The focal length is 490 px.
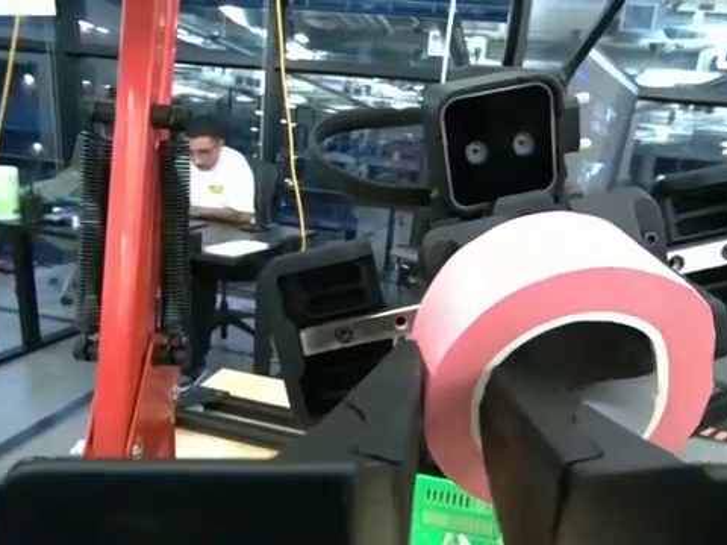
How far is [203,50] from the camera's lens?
3.42m

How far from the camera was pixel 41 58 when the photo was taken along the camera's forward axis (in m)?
3.58

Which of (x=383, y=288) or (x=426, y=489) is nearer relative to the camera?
(x=383, y=288)

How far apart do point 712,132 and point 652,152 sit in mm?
378

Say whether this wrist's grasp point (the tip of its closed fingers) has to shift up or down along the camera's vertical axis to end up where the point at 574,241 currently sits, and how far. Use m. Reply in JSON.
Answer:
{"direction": "up", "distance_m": 0.026}

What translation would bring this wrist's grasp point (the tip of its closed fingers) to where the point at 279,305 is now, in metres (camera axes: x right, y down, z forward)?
(-0.048, -0.009, 0.068)

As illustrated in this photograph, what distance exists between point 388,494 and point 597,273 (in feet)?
0.19

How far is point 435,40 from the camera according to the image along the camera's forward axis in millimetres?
3440

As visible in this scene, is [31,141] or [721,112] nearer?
[721,112]

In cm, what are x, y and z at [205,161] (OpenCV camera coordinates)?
(-76.3, -54.1, 244.6)

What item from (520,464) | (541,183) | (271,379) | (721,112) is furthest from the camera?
(721,112)

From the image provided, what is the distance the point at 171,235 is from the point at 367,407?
12.6 cm

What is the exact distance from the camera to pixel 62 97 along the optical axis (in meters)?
3.57

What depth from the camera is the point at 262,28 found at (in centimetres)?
335.9

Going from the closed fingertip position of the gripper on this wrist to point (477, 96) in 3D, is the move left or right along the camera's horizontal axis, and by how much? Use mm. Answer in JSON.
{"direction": "right", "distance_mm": 24}

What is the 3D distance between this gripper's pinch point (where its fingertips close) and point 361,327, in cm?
7.3

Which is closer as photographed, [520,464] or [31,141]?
[520,464]

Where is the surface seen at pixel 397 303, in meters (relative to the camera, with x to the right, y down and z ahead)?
(0.013, 0.011, 0.181)

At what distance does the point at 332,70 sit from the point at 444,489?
3543 millimetres

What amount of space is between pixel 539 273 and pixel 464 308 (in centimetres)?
1.6

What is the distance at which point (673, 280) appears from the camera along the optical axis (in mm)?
85

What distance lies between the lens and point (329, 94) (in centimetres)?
365.0

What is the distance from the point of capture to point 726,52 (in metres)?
2.97

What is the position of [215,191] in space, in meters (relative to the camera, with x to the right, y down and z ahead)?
(-0.738, -0.408, 2.532)

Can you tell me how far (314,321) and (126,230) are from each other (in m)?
0.07

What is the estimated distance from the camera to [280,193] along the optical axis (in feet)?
10.32

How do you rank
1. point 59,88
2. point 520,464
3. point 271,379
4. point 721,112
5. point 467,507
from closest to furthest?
point 520,464
point 467,507
point 271,379
point 721,112
point 59,88
